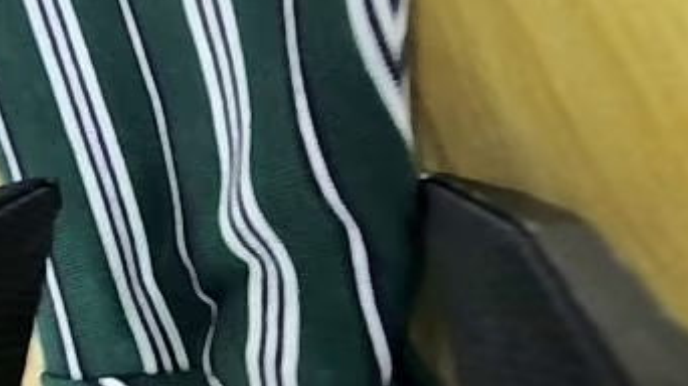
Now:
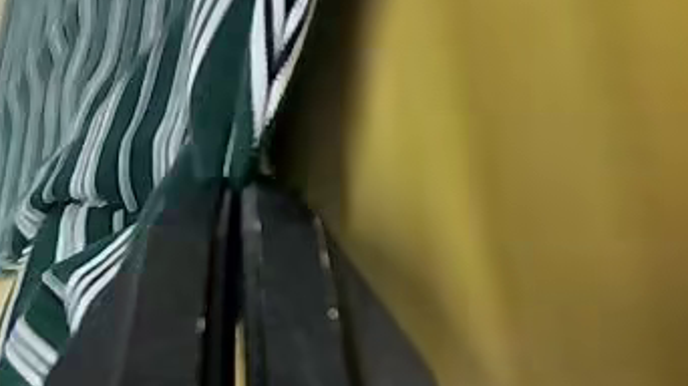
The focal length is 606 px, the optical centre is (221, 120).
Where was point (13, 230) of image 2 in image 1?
out of view
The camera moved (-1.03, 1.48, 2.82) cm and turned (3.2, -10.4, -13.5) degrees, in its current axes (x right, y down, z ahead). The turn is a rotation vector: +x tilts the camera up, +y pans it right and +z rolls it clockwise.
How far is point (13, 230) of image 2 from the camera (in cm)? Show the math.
Match in image 1: out of view, so can't triangulate
Depth by eye ≈ 26.2 cm
